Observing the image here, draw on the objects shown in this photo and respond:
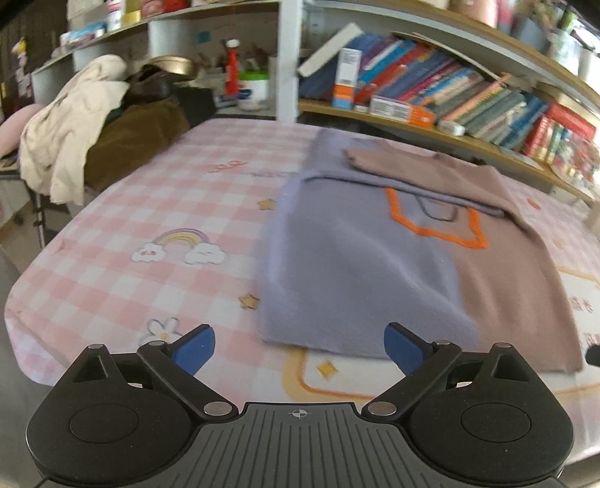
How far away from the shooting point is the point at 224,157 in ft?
1.373

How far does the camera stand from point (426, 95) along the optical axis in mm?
519

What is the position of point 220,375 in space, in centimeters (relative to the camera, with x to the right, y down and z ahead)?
(-5.6, 8.0, 17.6)

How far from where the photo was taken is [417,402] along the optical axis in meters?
0.061

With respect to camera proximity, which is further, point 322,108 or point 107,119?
point 322,108

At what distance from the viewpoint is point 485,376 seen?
6.4 cm

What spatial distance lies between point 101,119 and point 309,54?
484 mm

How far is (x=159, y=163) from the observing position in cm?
40.0

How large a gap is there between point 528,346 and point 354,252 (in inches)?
7.69

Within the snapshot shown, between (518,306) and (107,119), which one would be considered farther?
(107,119)

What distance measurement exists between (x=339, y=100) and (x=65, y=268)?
1.911 feet

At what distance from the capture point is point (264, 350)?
0.193 m

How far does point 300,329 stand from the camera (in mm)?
199

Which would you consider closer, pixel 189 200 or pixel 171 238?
pixel 171 238

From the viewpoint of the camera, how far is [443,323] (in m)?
0.206

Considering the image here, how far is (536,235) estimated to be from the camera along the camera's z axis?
308 millimetres

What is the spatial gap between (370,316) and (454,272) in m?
0.112

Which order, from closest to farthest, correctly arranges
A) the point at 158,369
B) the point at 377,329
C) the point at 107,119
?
the point at 158,369 < the point at 377,329 < the point at 107,119

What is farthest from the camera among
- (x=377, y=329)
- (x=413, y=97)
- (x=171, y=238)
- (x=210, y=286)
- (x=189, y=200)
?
(x=413, y=97)

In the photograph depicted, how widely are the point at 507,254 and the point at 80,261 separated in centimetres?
50.2

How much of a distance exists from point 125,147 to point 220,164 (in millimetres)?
171

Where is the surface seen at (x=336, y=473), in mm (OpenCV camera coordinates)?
(6, 39, 40)

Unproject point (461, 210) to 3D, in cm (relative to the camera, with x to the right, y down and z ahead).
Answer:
(22.1, -6.8, 33.7)
